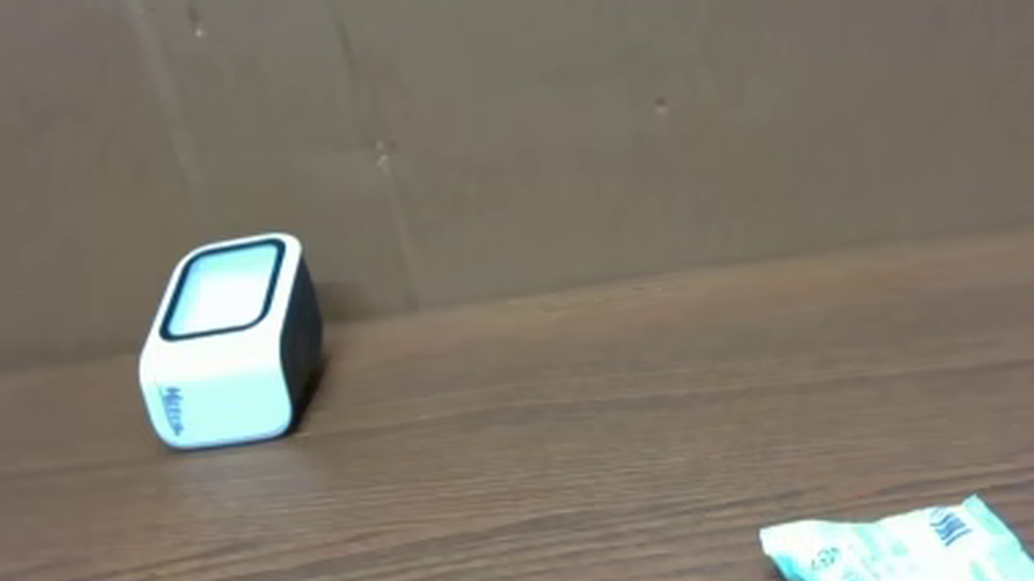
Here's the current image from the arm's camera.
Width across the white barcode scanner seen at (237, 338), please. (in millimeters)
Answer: Looks like 110 millimeters.
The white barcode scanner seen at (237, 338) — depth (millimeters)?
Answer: The white barcode scanner seen at (237, 338) sits about 520 millimeters away.
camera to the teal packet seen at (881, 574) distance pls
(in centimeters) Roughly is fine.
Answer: Estimated at 31 centimeters.
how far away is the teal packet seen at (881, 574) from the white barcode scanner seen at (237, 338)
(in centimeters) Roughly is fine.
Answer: Somewhere around 36 centimeters.
